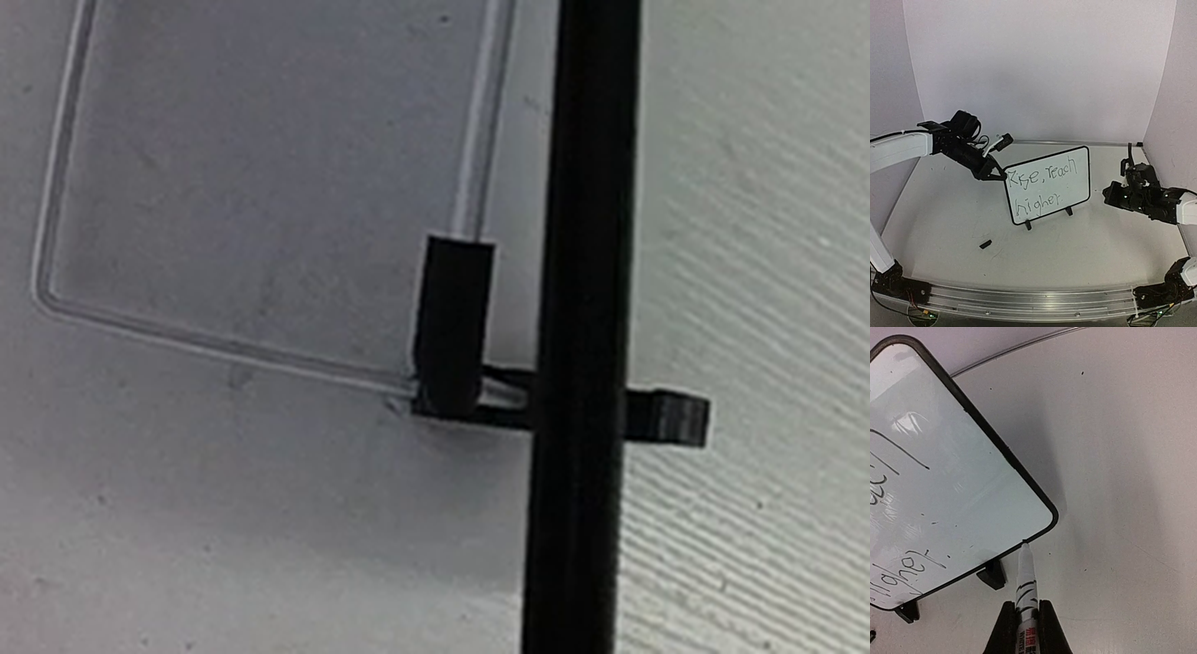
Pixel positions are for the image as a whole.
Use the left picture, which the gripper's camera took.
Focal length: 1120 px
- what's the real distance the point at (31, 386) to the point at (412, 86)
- 0.127 meters
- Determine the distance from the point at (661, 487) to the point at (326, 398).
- 0.091 meters
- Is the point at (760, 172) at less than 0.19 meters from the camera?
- No
